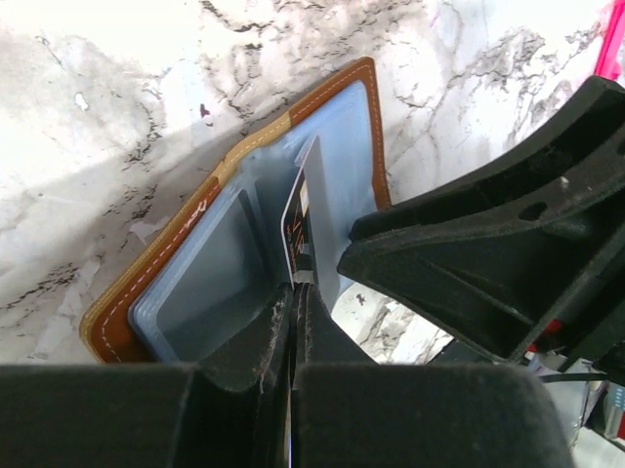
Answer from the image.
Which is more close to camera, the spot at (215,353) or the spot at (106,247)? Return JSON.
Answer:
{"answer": "spot at (215,353)"}
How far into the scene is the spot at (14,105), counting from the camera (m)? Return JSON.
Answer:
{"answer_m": 0.113}
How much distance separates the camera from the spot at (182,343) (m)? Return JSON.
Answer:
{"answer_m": 0.141}
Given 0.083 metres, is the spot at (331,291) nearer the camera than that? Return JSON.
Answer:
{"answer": false}
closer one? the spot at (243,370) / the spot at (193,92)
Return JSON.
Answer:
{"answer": "spot at (243,370)"}
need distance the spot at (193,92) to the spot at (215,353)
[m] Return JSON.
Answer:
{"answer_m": 0.096}
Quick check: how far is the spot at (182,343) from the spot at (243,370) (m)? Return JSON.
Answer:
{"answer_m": 0.074}
